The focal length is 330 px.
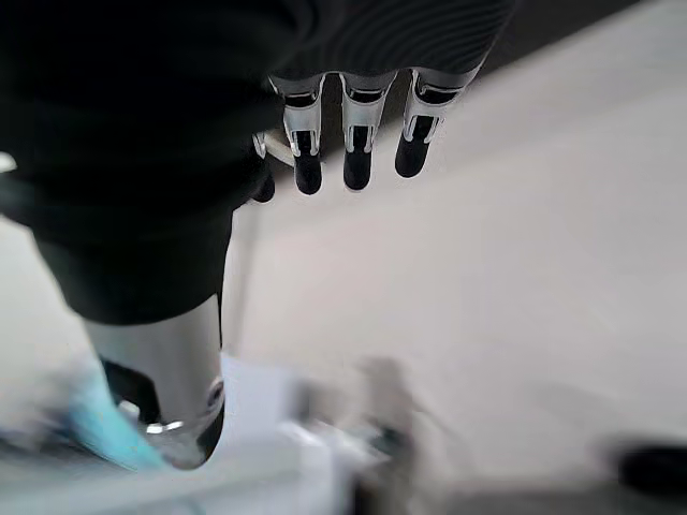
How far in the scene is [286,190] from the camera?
1.259m

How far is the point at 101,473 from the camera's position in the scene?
33.3 centimetres

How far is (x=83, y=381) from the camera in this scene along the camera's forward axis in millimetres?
442

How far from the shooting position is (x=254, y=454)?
44.9 cm

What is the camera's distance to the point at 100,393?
0.422 metres

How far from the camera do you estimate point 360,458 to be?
599 millimetres
